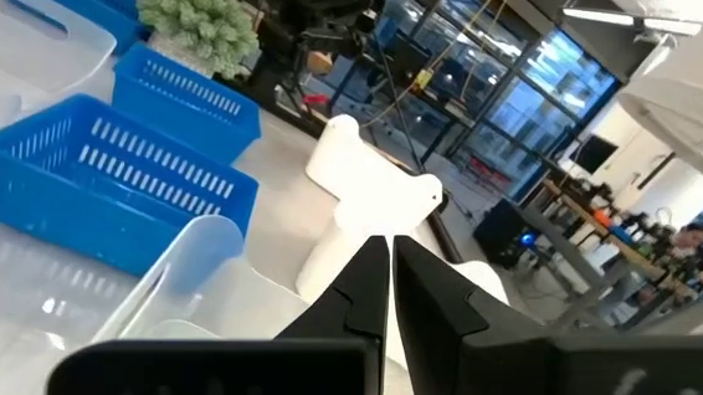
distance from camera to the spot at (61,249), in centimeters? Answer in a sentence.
In this image, the depth of the spot at (61,249) is roughly 26 centimeters.
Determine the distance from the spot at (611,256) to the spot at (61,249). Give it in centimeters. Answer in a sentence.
From the spot at (611,256) to the spot at (61,249) it is 362 centimeters.
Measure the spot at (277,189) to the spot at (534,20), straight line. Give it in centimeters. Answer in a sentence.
The estimated distance from the spot at (534,20) to the spot at (277,189) is 434 centimeters.
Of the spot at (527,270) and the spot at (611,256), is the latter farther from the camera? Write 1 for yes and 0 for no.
0
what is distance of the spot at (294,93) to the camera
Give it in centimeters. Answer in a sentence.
The camera is separated from the spot at (294,93) by 73 centimeters.
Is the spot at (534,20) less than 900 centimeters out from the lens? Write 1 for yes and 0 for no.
1
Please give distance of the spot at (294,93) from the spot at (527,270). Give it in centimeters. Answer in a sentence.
The distance of the spot at (294,93) from the spot at (527,270) is about 347 centimeters.
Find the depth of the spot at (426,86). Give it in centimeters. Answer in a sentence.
The spot at (426,86) sits 415 centimeters from the camera.
